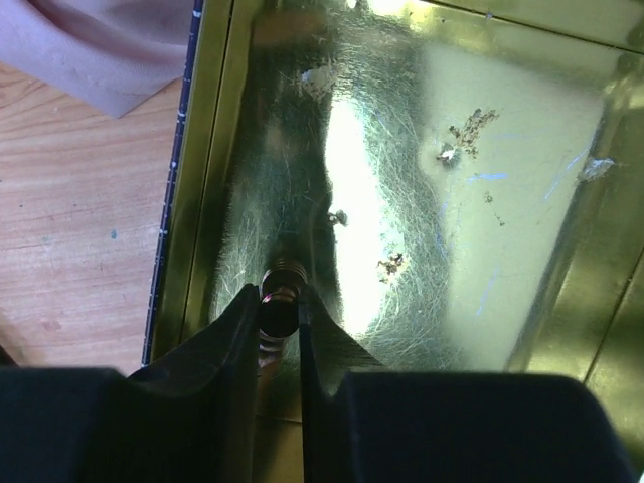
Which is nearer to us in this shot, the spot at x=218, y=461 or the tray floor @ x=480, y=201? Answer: It looks like the spot at x=218, y=461 is nearer.
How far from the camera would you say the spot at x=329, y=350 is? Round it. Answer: Its depth is about 9 cm.
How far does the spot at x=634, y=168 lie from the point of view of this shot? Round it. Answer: Somewhere near 17 cm.
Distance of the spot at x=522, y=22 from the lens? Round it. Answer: About 15 cm from the camera.
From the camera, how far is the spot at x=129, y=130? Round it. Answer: About 16 cm.
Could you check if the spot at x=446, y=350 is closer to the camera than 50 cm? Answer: yes
